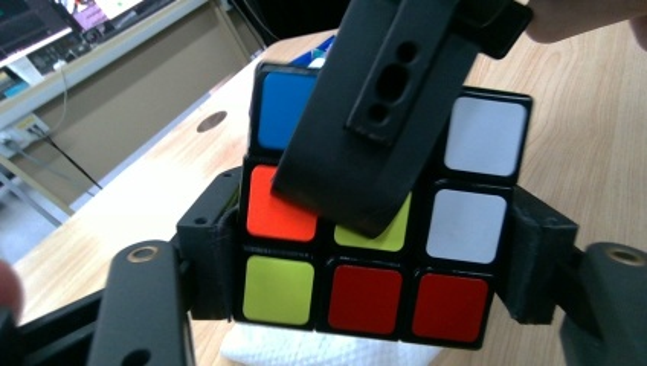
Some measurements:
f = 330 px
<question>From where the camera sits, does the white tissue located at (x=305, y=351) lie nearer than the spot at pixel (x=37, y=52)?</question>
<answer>Yes</answer>
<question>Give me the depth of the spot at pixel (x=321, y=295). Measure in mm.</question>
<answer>Approximately 79 millimeters.</answer>
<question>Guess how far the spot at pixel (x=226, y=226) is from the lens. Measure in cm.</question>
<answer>Maybe 7.5 centimeters.</answer>
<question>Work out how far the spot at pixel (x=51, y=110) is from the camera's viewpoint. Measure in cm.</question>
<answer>That's 125.1 centimeters.</answer>
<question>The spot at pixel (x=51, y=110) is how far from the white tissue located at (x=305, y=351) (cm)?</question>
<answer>Somewhere around 153.3 centimeters.</answer>
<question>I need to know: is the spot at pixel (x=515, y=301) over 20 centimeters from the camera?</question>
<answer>No</answer>
